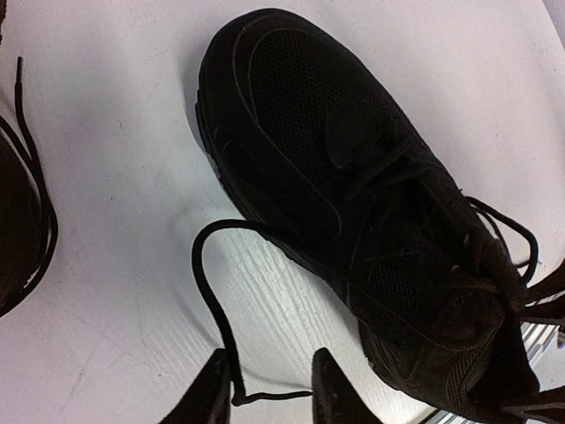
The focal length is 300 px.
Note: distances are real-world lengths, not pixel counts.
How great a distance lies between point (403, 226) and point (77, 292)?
17.3cm

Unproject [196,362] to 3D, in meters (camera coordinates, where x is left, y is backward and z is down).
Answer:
(0.048, -0.164, 0.096)

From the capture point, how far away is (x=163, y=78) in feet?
0.509

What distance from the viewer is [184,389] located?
16.2cm

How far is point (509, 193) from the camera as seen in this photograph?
239mm

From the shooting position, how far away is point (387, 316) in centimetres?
10.8

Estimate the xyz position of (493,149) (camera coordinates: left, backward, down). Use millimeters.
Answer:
(-206, -230, -54)

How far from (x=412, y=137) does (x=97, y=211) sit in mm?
164

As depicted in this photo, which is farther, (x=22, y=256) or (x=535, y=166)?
(x=535, y=166)

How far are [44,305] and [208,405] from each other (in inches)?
5.70

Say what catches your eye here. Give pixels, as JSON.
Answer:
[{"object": "curled lace", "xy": [212, 300]}]

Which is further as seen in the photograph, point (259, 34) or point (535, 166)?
point (535, 166)

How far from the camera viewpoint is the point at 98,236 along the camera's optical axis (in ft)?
0.486

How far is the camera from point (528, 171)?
0.251m

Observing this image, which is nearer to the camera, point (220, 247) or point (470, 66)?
point (220, 247)

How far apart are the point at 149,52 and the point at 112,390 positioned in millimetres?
212

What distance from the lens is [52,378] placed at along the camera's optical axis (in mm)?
137

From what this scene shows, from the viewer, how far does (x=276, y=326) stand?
0.579 ft
